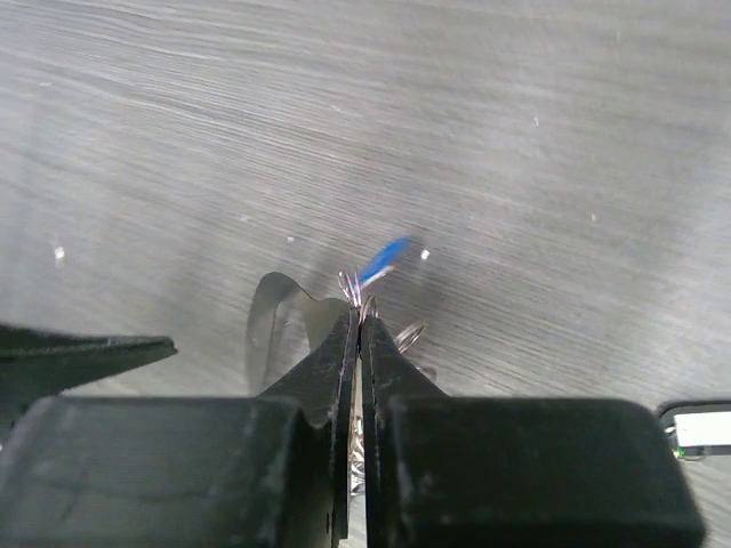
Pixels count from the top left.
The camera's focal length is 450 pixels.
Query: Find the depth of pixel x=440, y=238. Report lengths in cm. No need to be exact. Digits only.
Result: 23
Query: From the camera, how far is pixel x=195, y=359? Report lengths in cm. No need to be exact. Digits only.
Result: 29
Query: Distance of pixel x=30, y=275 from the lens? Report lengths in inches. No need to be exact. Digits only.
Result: 13
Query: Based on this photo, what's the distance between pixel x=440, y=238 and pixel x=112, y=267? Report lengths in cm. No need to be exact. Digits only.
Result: 23
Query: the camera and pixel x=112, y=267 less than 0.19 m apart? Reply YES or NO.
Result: NO
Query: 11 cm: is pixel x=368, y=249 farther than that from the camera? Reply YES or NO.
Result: YES
